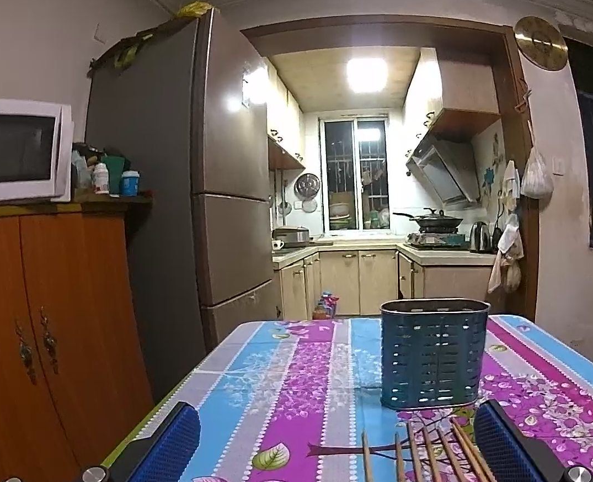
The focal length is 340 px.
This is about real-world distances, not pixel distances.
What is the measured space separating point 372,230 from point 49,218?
3.46 m

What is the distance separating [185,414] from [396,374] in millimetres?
373

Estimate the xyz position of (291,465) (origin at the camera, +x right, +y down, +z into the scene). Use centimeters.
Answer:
(-1.1, 24.0, 31.2)

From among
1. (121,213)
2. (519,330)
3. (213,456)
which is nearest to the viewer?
(213,456)

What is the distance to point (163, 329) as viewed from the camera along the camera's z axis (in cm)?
107.2

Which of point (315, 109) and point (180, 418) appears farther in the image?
point (315, 109)

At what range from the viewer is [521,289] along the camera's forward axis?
1489mm

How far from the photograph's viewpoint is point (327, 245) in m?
3.41

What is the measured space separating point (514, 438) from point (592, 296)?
2.00 meters

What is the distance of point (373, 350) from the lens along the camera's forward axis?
0.64 meters

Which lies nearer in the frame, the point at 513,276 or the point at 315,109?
the point at 513,276

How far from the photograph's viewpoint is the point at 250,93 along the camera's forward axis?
1319mm

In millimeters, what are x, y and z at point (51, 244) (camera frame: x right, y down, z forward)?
(-613, -25, 688)

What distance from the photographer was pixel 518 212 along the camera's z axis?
1492mm

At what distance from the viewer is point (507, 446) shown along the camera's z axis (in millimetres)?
71

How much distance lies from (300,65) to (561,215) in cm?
222.6

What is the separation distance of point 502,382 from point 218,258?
0.88 m

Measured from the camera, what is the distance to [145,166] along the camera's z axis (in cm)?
107.6

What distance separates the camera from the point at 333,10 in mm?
1552

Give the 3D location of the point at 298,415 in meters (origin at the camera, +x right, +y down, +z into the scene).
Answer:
(-0.001, 0.234, 0.417)

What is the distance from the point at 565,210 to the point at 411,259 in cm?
106.4

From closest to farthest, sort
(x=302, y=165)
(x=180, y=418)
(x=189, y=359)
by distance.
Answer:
(x=180, y=418) < (x=189, y=359) < (x=302, y=165)

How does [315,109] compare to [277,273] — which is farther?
[315,109]
